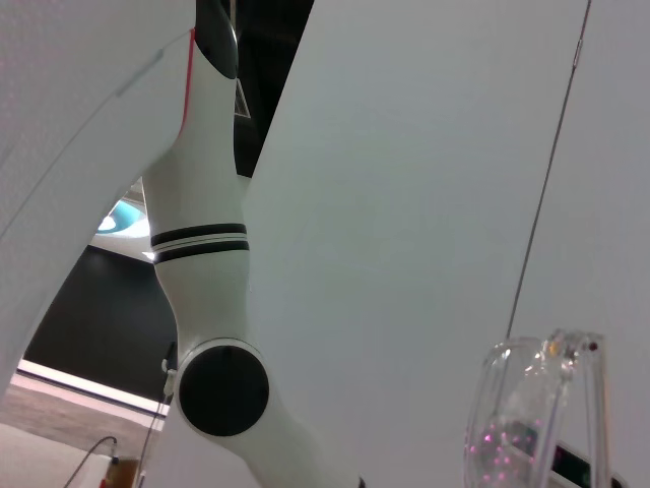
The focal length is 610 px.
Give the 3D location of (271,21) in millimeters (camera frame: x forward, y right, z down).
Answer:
(3203, -310, -1161)

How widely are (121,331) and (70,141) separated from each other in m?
5.436

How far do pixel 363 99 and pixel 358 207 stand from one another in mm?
158

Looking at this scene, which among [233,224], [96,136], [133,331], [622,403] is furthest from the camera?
[133,331]

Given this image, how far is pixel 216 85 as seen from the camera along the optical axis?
16.26 inches

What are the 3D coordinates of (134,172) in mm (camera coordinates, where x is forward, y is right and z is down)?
(327, -104, -39)

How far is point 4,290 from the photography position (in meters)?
0.239

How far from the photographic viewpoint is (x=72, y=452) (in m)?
5.000

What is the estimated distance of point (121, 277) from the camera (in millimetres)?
5459

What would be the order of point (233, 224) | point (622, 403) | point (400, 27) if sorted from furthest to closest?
point (400, 27), point (622, 403), point (233, 224)

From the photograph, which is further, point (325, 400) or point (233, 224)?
point (325, 400)

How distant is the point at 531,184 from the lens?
0.822m

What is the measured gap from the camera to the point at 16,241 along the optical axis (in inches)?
9.28

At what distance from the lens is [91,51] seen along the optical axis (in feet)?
0.810

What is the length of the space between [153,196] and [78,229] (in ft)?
0.422

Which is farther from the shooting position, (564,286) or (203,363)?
(564,286)

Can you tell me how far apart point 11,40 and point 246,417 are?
26.3 centimetres

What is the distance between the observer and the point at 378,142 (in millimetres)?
842

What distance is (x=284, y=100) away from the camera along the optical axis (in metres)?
0.862

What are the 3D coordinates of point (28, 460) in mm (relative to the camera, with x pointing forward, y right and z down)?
(4531, -2209, 1562)

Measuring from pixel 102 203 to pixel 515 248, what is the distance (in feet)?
2.013

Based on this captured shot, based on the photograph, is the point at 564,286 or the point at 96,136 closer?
the point at 96,136

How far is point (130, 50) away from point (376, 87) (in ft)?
2.027
